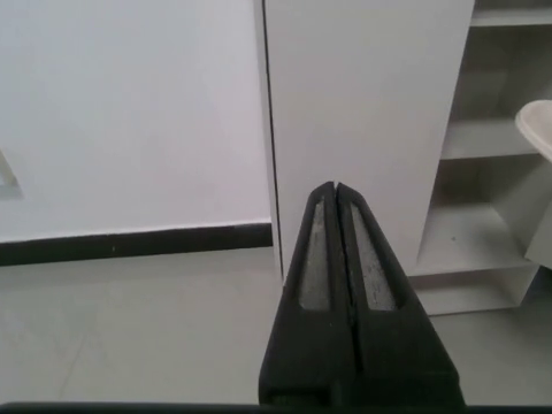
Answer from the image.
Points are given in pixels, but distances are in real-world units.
[INFO] distance the point at [69, 62] to the point at [469, 17]: 622 millimetres
[INFO] distance the point at [202, 37] to the point at [473, 285]: 718 millimetres
[INFO] distance the point at [496, 209] to the point at [320, 53]: 541 millimetres
[INFO] the point at [320, 53] distance from viewpoint: 419 millimetres
[INFO] foreground pick, the point at [473, 285] vs the point at [202, 37]: The point at [202, 37]
[INFO] the point at [469, 17] range from camera: 401 millimetres
[INFO] the point at [69, 62] range from camera: 656 millimetres
[INFO] lens-to-point at [496, 209] distance: 732 millimetres
